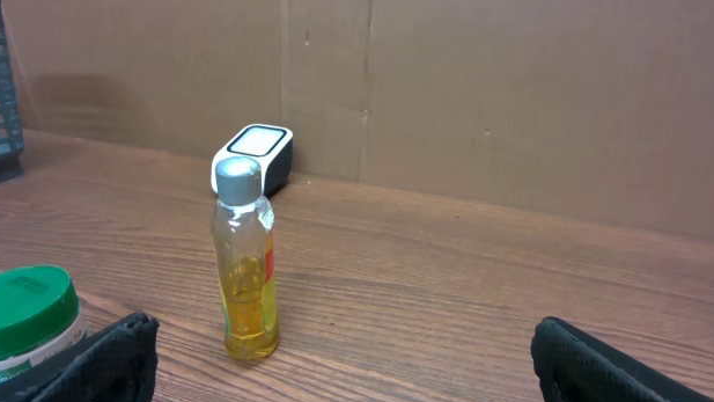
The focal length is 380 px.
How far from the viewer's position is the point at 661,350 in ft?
1.140

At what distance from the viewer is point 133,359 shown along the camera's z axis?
0.085m

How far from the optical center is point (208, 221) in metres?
0.506

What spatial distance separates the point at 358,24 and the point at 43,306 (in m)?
0.506

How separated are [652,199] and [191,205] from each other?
0.673m

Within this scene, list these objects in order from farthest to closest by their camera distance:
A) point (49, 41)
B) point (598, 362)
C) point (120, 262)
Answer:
1. point (49, 41)
2. point (120, 262)
3. point (598, 362)

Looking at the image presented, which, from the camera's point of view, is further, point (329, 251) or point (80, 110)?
point (80, 110)

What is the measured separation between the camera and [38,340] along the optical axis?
22.8 cm

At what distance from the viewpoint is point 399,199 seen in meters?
0.606

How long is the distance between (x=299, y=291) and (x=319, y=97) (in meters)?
0.351

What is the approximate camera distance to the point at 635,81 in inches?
19.52

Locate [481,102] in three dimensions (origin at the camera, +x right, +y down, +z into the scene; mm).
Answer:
(186, -146, 556)

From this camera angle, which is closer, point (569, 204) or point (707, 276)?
point (707, 276)

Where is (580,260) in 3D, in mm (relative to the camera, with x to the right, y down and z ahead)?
(285, 75, 478)

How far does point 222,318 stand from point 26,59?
811 mm

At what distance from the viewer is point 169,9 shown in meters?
0.635

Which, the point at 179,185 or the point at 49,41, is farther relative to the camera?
the point at 49,41

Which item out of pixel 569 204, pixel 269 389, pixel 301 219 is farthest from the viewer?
pixel 569 204

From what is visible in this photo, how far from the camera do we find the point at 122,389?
8.2 cm

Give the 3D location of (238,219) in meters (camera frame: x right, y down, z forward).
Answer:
(-0.083, 0.013, 0.262)

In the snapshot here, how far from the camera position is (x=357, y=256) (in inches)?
17.90

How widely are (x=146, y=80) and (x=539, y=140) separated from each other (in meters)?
0.703

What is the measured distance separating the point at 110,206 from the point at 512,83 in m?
0.598
